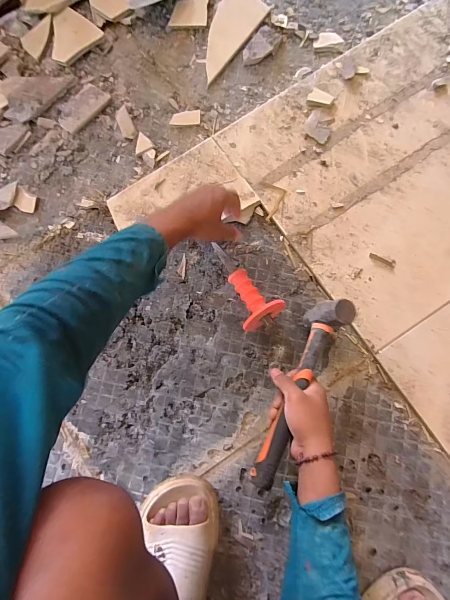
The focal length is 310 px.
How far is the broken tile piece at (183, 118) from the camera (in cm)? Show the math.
Opposite edges: (169, 121), (200, 118)
True span parallel to the image plane ≈ 6.1 cm
Apparent span = sqrt((200 - 169)^2 + (121 - 118)^2) = 31 px
Depth = focal length * true span / apparent span = 310 * 6.1 / 31 = 61.0 cm
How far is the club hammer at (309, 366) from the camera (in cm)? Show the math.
Opposite edges: (345, 299), (253, 484)
True span parallel to the image plane ≈ 30.7 cm
Apparent span = sqrt((345 - 253)^2 + (484 - 299)^2) = 207 px
Depth = focal length * true span / apparent span = 310 * 30.7 / 207 = 46.0 cm
